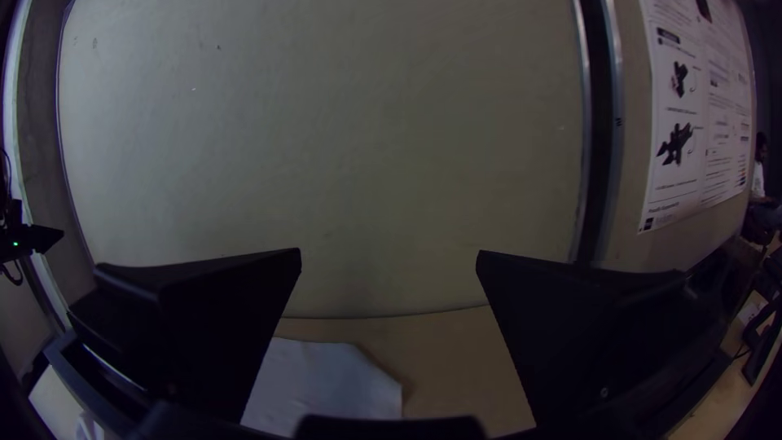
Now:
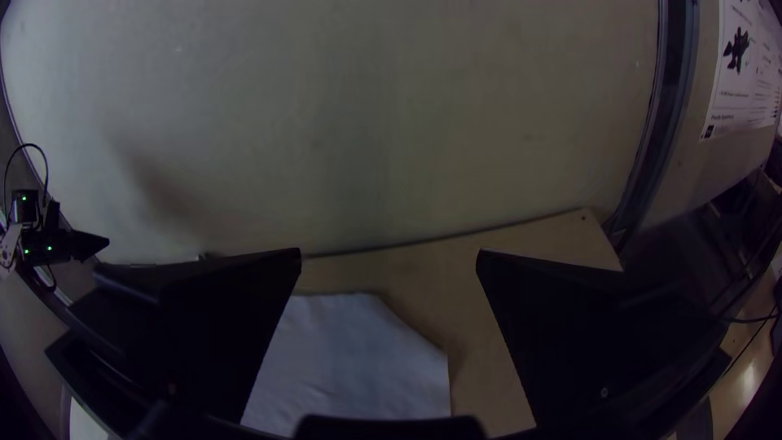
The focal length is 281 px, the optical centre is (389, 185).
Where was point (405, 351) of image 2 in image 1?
[371, 381]
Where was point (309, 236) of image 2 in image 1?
[305, 301]
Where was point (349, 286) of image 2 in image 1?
[335, 338]
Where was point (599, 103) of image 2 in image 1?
[527, 216]
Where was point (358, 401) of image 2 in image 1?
[332, 412]
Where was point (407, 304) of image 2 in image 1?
[376, 352]
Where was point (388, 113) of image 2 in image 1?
[376, 221]
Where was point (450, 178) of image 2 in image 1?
[414, 269]
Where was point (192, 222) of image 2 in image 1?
hidden
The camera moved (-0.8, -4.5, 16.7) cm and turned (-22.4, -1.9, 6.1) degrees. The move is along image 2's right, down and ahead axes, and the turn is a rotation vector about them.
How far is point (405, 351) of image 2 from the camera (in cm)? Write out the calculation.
Match in image 1: (371, 381)
Lens distortion: too large to triangulate
Estimated depth ≈ 28.3 cm
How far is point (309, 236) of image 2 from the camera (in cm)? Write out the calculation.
Match in image 1: (305, 301)
Lens distortion: too large to triangulate
Estimated depth ≈ 42.1 cm
